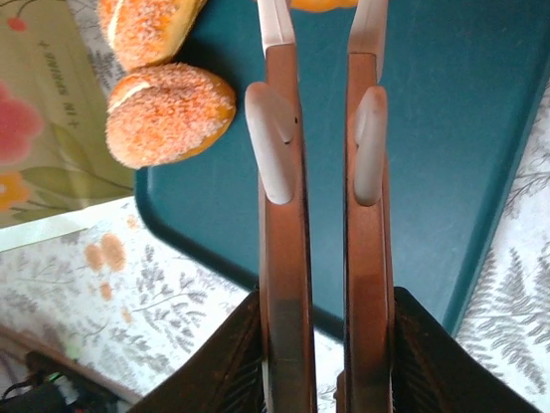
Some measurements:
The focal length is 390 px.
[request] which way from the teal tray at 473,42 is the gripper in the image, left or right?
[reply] left
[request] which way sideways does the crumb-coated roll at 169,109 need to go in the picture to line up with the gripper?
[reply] right
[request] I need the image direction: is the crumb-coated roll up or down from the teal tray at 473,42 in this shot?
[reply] down
